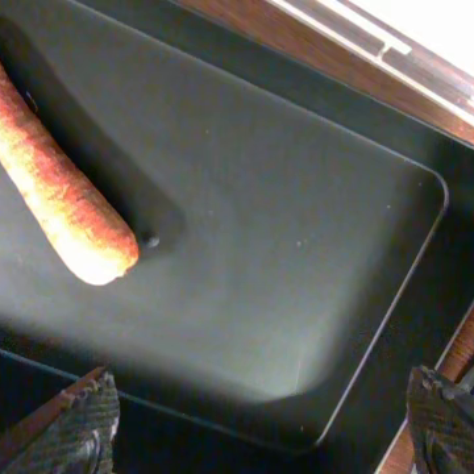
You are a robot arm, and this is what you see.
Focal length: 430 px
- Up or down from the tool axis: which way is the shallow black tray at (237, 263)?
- Down.
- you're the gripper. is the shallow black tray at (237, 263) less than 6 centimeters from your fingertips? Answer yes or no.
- No.
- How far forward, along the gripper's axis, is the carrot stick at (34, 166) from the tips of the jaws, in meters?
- Approximately 0.103 meters.
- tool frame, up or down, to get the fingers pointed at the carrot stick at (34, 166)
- Up.
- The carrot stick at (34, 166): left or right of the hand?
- Left.
